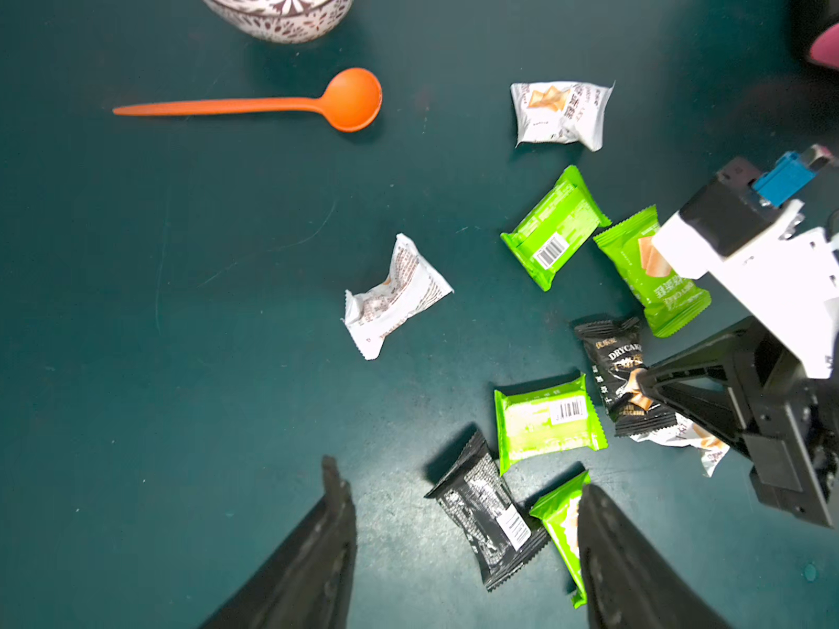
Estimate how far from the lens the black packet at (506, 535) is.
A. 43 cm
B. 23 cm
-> B
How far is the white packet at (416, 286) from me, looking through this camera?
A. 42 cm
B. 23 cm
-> B
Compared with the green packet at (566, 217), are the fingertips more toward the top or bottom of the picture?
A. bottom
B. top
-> A
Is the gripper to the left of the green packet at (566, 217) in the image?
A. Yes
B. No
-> A
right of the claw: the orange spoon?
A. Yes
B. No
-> B
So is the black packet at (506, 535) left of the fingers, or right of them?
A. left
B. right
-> B
